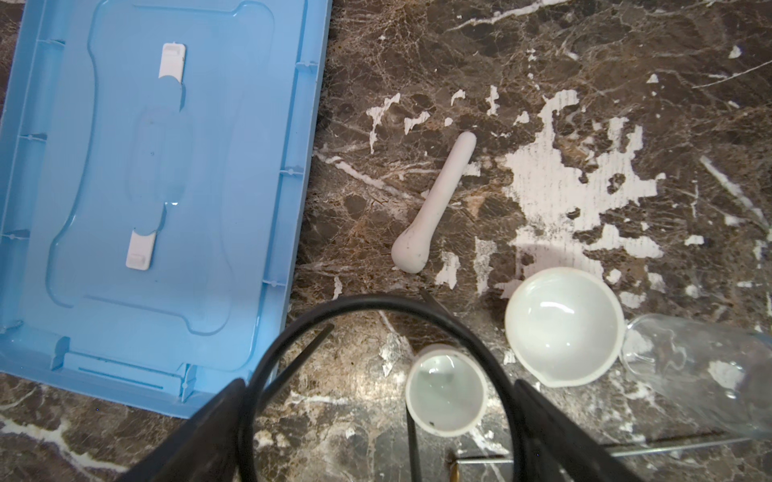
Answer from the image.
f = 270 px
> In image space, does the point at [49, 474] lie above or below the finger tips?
Below.
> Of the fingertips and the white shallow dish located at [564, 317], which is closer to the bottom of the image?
The fingertips.
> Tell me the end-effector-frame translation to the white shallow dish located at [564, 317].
116mm right / 26mm down / 65mm forward.
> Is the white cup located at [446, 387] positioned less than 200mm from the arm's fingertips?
Yep.
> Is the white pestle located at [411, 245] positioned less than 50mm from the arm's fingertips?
Nope.
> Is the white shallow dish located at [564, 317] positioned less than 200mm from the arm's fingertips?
Yep.
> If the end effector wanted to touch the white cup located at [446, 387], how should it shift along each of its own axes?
42mm right / 54mm down / 42mm forward.
